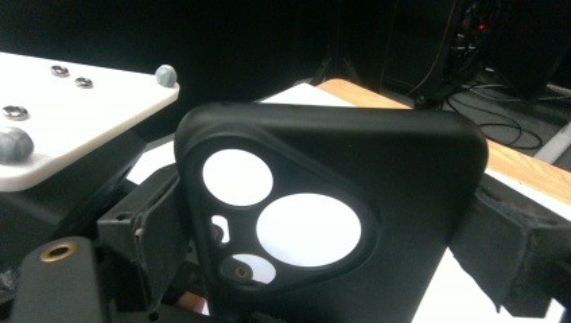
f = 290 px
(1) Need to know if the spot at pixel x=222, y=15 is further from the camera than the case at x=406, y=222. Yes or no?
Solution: Yes.
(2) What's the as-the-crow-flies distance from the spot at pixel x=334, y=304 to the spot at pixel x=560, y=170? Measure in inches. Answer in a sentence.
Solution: I'd say 19.0 inches.
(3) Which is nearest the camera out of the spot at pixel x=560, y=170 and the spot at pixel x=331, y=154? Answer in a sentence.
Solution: That's the spot at pixel x=331, y=154.
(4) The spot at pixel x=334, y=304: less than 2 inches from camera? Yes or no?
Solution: No.
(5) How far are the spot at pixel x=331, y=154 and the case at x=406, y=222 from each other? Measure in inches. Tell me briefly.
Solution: About 1.2 inches.
